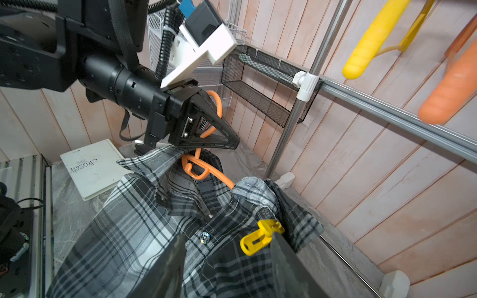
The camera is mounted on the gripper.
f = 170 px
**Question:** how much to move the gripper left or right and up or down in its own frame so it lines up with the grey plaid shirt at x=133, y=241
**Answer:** The gripper should go 0.129 meters to the left and 0.117 meters down.

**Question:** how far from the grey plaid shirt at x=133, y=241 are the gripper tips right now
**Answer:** 0.193 meters from the fingertips.

